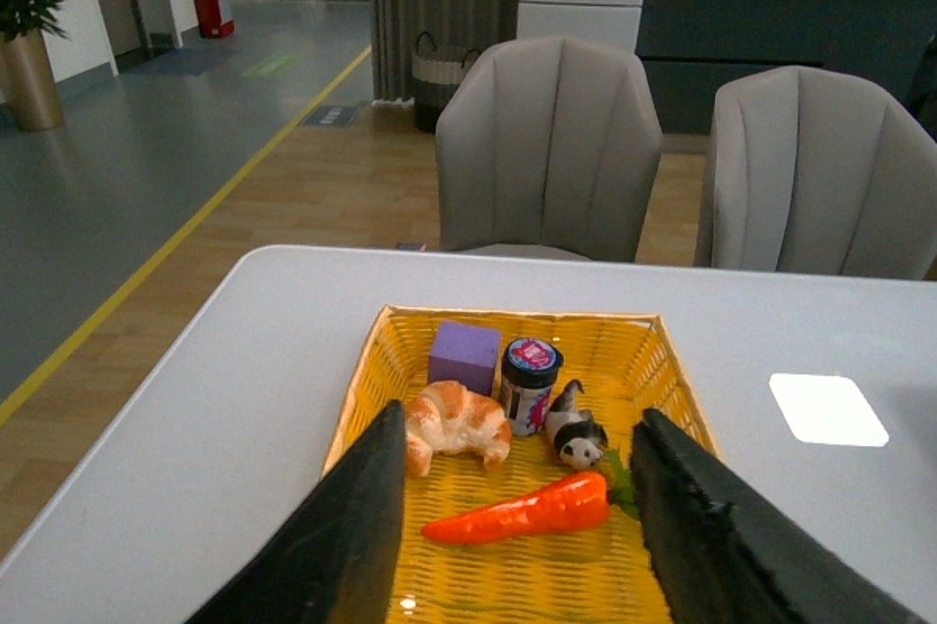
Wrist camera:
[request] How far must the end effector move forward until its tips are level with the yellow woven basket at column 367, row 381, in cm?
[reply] 34.9 centimetres.
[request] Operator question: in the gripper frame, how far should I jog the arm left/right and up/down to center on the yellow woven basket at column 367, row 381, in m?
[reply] Left 0.086 metres / down 0.262 metres.
